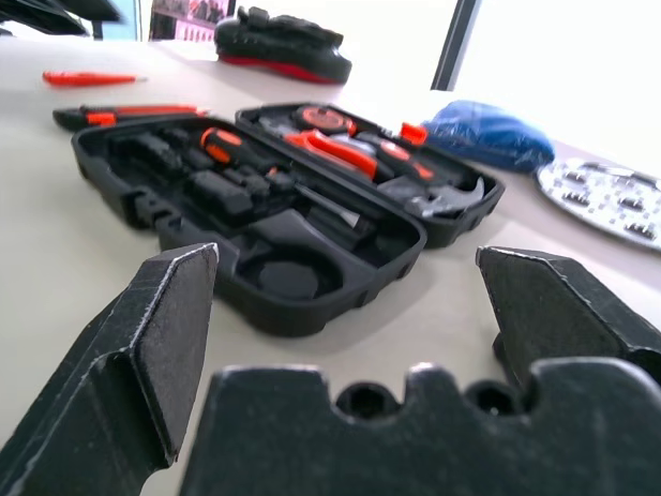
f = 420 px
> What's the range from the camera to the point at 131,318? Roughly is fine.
Approximately 6 centimetres.
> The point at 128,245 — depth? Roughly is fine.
Approximately 25 centimetres.
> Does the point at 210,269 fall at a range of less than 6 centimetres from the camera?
No.
